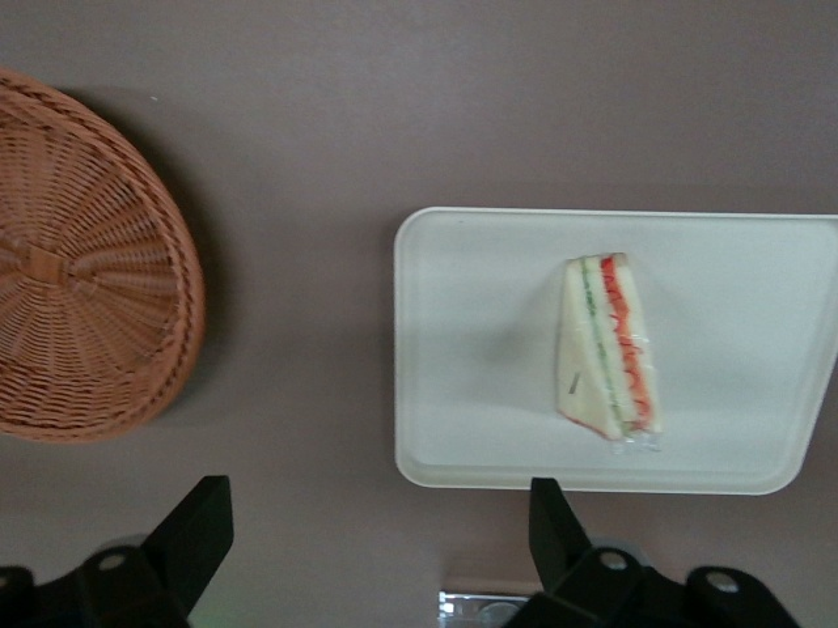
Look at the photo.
Toward the tray seen at (472, 391) in the image: is the basket seen at (79, 275) moved up or down?
Down
Relative to the basket seen at (79, 275), which way is the tray seen at (472, 391) in the photo: right or left?
Right
If you use the basket seen at (79, 275) as a reference, is the sandwich seen at (609, 347) on the left or the right in the photo?
Right
